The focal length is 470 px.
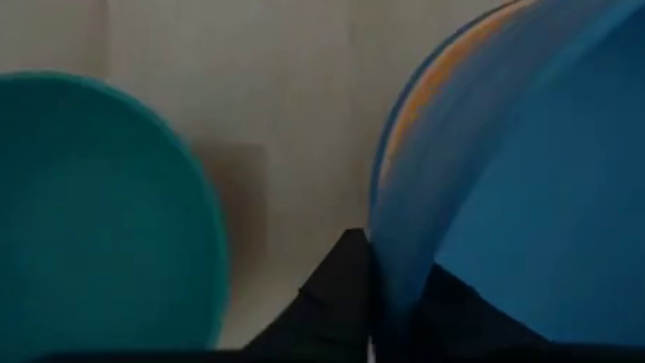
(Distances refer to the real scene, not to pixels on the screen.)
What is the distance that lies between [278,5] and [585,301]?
0.643ft

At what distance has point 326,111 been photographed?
9.61 inches

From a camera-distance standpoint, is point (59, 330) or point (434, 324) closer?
point (434, 324)

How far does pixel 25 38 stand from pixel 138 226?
123 millimetres

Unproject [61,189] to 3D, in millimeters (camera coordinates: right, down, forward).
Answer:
(-121, 4, 216)

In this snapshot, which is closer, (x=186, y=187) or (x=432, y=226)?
(x=432, y=226)

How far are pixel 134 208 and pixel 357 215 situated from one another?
0.11m

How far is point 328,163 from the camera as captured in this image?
24.3 centimetres

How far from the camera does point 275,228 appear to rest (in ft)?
0.80

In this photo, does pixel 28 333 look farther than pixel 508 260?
Yes

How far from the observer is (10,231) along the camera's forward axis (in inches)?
8.39

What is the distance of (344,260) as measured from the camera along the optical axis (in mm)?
86

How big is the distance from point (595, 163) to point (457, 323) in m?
0.08

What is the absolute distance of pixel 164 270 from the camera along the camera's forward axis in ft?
0.71

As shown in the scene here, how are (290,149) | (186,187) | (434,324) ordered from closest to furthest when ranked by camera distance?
(434,324) < (186,187) < (290,149)

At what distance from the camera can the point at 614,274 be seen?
0.13 m

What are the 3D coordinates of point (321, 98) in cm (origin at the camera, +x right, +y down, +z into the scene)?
(0.0, -4.3, 24.4)

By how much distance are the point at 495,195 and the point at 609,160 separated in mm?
31

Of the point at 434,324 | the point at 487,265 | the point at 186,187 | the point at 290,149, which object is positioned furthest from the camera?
the point at 290,149

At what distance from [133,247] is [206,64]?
10.0 cm

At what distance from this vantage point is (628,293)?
133 millimetres

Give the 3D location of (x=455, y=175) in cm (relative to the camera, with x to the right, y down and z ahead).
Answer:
(2.0, -0.1, 7.1)

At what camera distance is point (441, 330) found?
6.2 centimetres
